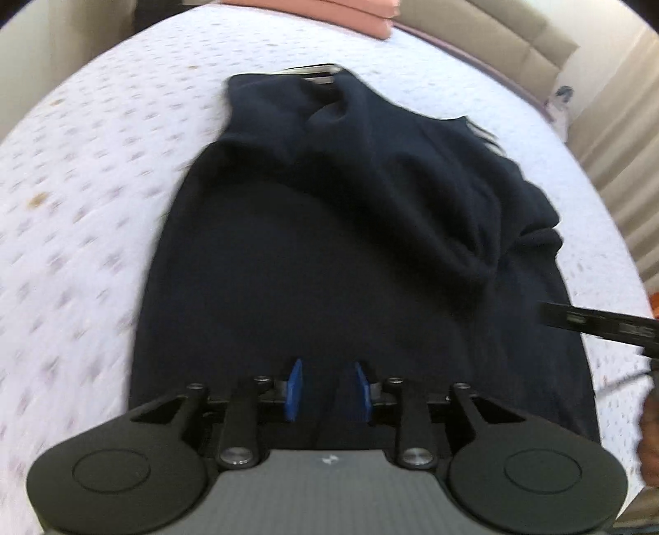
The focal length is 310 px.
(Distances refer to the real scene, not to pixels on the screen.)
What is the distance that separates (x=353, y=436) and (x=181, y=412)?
12.1 centimetres

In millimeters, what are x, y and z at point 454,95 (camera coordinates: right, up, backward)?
(330, 514, -647)

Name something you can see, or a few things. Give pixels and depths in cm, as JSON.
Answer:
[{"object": "white floral-print bedspread", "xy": [82, 230], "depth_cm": 17.4}]

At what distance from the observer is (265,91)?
28.5cm

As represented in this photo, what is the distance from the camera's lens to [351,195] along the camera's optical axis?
247 millimetres

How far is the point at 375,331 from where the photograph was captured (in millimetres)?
214

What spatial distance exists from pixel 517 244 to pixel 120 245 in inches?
16.88

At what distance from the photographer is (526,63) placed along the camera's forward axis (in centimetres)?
112.9

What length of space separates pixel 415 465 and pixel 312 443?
12.0 cm

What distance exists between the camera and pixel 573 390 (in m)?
0.265

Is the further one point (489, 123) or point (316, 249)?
point (489, 123)

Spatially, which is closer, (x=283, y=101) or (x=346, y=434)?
(x=346, y=434)

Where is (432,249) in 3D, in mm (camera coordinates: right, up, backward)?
(82, 32, -237)

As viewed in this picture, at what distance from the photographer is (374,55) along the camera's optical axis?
60.3 cm

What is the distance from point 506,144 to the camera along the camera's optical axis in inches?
23.18

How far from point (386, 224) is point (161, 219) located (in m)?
0.178

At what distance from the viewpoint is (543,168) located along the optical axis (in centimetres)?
64.0

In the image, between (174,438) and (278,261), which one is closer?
(174,438)
